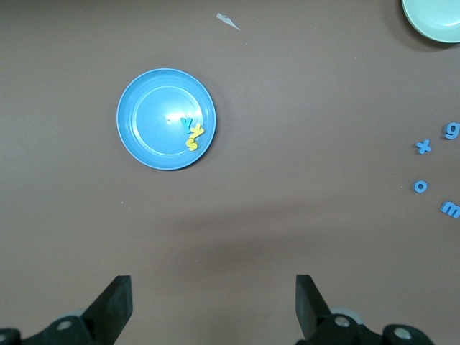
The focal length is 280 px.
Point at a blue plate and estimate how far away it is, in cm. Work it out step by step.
Pixel: (163, 96)
Edge pixels: (166, 68), (166, 169)
Size in the image = 169 - 68 = 101 px
Actual size: about 19.8 cm
Depth = focal length * actual size / size in the image = 280 * 19.8 / 101 = 54.9 cm
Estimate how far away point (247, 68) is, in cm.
55.5
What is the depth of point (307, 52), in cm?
54.7
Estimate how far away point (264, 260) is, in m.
0.597
